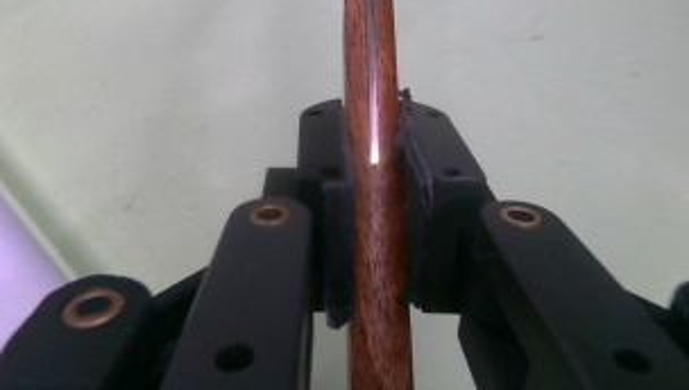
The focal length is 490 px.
In camera coordinates, the fork seen at (x=377, y=259) has a depth of 9.5cm.
In camera coordinates, the spot at (x=454, y=221) has a depth of 8.6cm.
In camera coordinates, the spot at (x=91, y=51) has a depth of 16.3cm.
In camera coordinates, the spot at (x=524, y=212) has a depth of 8.3cm.
